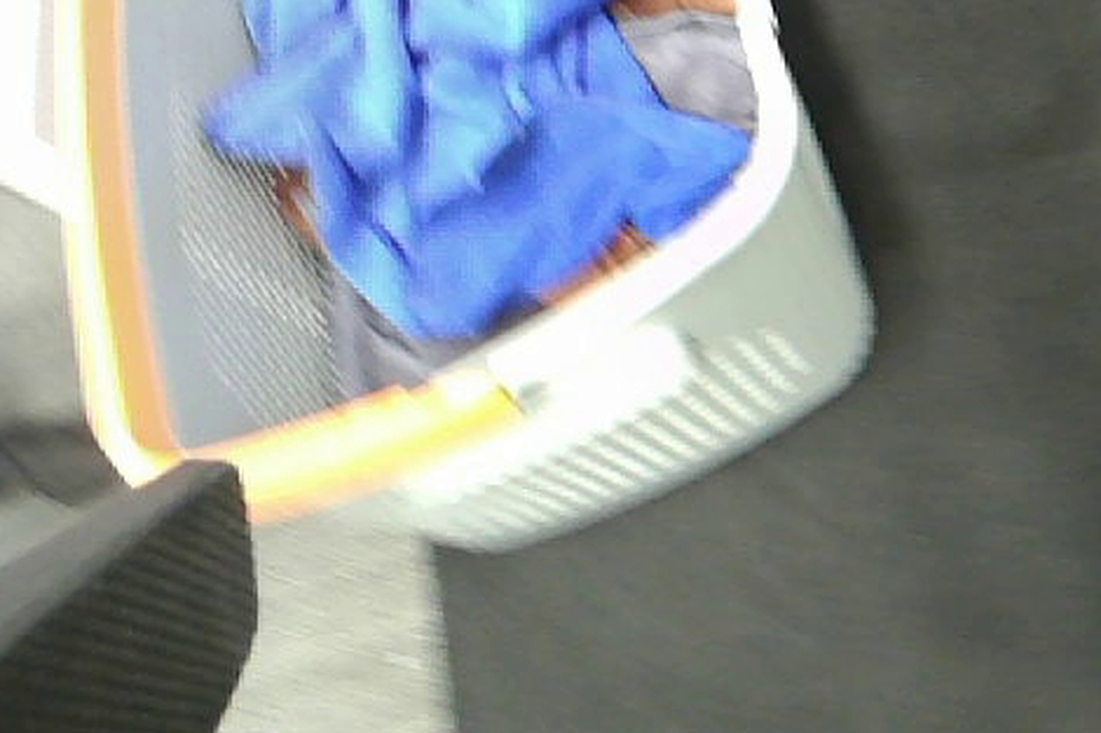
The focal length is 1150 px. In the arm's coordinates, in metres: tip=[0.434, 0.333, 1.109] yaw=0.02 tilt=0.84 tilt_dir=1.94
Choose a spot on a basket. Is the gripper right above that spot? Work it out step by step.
Basket: pixel (680, 415)
Spot straight below the gripper: (1052, 696)
Gap right in the picture ≈ -0.119 m
Gap up in the picture ≈ 0.097 m
Picture right, in the arm's axes = (cos(yaw), sin(yaw)) = (cos(0.02), sin(0.02)) = (1.000, 0.020)
Picture up, in the arm's axes = (-sin(yaw), cos(yaw)) = (-0.020, 1.000)
Move = gap right * picture right + gap up * picture up = -0.119 * (1.000, 0.020) + 0.097 * (-0.020, 1.000) = (-0.121, 0.095) m
Goal = tip + move = (0.434, 0.333) + (-0.121, 0.095) = (0.313, 0.428) m
Length of the move = sqrt((-0.121)^2 + 0.095^2) = 0.154 m
Lined up (within 0.02 m)? 0.154 >= 0.02, so no
